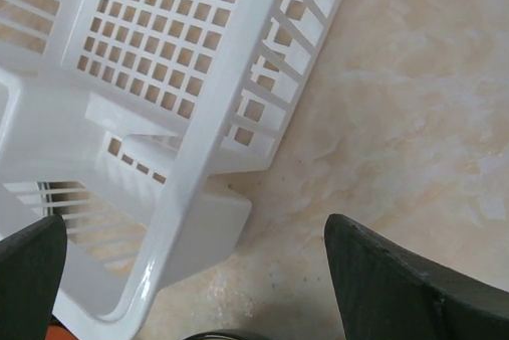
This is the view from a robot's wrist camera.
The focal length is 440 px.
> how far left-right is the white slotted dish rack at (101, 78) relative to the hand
9.8cm left, more or less.
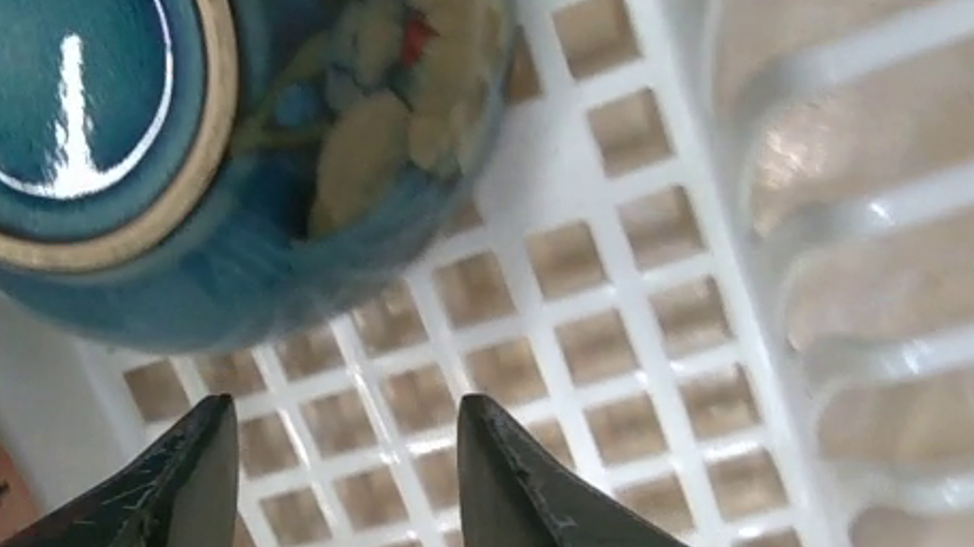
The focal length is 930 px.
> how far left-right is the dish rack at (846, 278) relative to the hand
9.7cm right, more or less.
